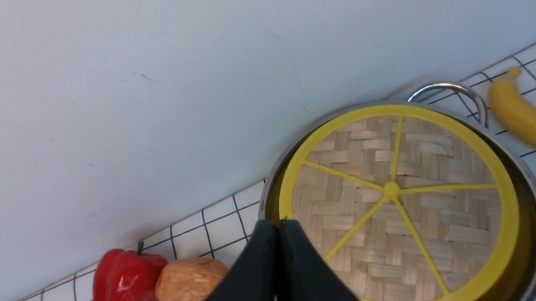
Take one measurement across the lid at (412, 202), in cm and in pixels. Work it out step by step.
Real size ≈ 21.1 cm
Opposite edges: (279, 201), (516, 203)
Size in pixels = √((516 − 279)² + (203 − 201)²) = 237 px
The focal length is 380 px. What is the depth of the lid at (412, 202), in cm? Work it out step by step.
Depth = focal length × real size ÷ size in pixels = 380 × 21.1 ÷ 237 = 33.8 cm
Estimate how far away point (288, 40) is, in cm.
35.1
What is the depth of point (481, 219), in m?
0.323
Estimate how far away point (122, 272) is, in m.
0.408
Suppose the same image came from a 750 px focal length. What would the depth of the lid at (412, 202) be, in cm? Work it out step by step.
Depth = focal length × real size ÷ size in pixels = 750 × 21.1 ÷ 237 = 66.8 cm
